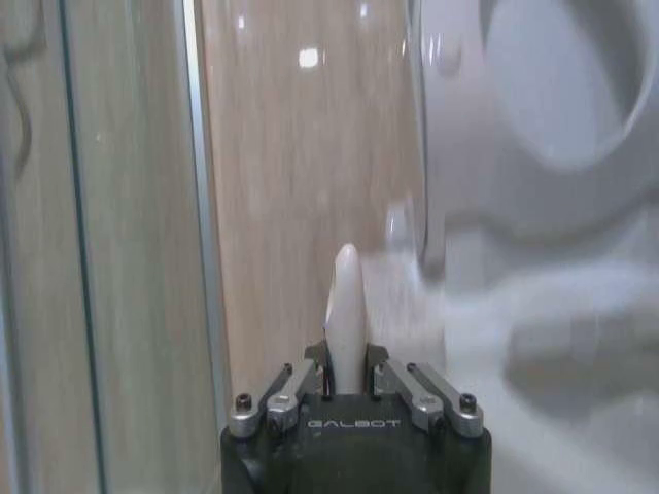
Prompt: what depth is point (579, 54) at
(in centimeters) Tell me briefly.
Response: Somewhere near 48.7 centimeters.

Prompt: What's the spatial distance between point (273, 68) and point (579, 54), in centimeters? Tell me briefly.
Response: Roughly 58.2 centimeters.

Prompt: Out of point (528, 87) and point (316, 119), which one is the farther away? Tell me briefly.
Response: Point (316, 119), by depth.

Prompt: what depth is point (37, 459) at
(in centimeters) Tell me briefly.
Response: About 69.9 centimeters from the camera.

